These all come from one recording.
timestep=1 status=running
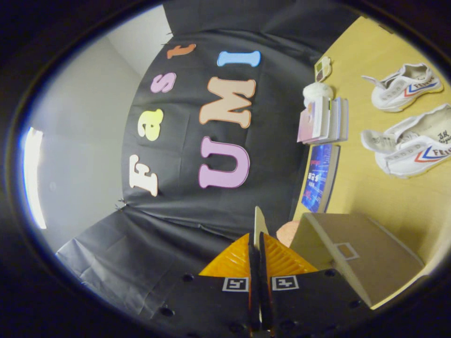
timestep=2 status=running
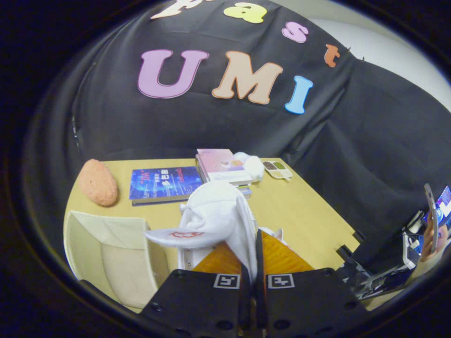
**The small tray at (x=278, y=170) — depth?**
~0.820 meters

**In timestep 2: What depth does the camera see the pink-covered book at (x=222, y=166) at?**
~0.581 meters

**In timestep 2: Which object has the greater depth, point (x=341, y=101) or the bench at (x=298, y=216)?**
point (x=341, y=101)

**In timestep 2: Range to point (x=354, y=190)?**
~0.858 meters

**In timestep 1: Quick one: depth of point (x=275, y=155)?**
~0.819 meters

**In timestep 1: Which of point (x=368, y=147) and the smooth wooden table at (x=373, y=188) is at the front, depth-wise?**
point (x=368, y=147)

